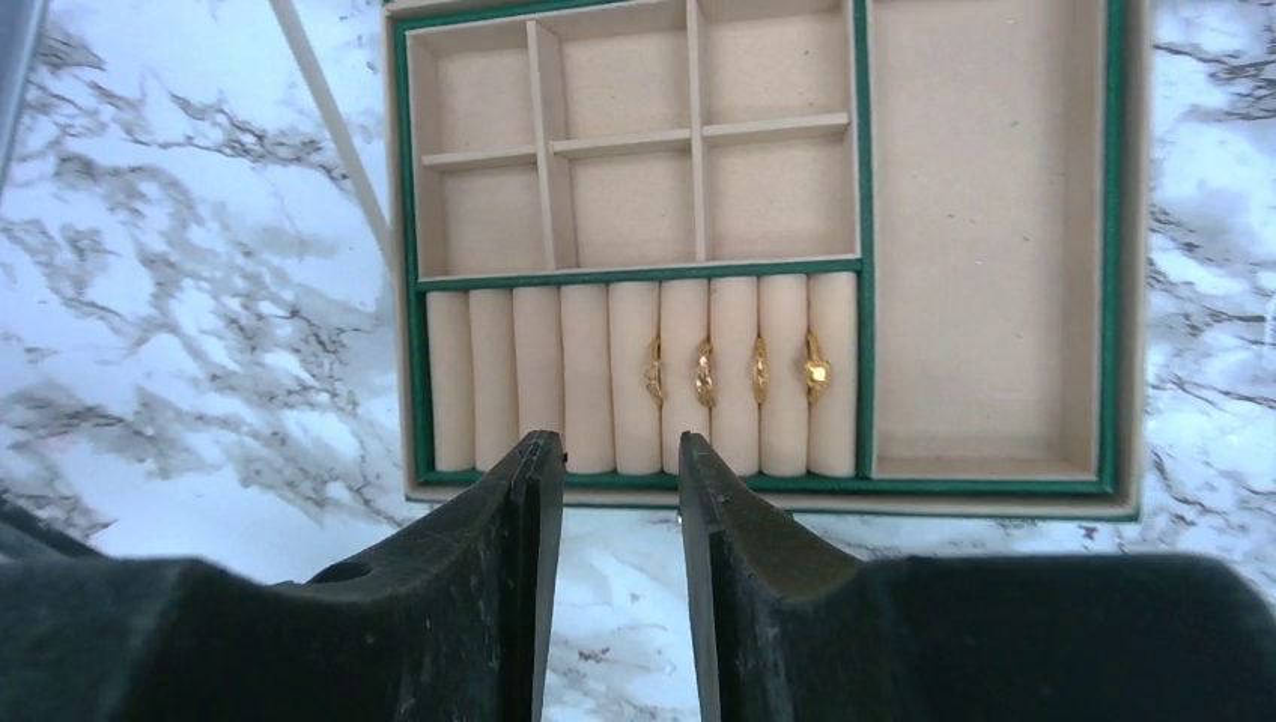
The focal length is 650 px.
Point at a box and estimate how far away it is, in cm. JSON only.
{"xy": [742, 196], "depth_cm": 21.2}
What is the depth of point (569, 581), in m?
0.280
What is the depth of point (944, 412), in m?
0.205
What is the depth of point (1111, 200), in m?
0.177
